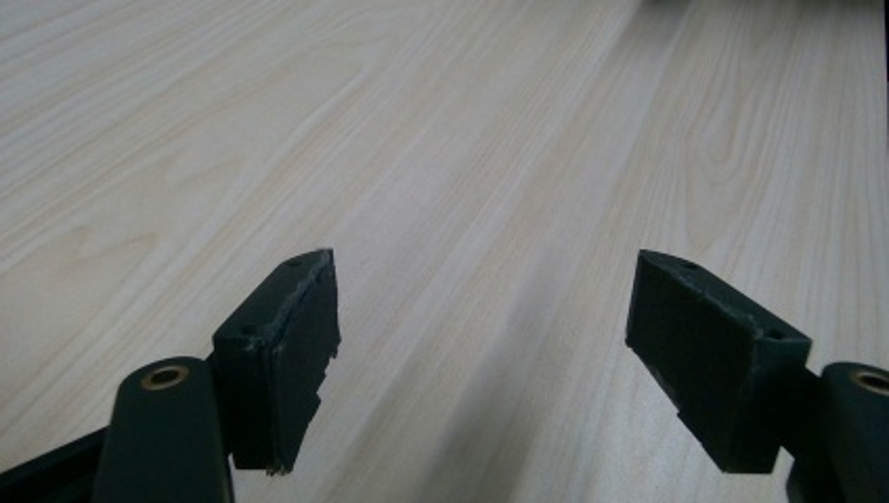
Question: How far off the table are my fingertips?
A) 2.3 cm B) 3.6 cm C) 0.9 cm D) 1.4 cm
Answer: B) 3.6 cm

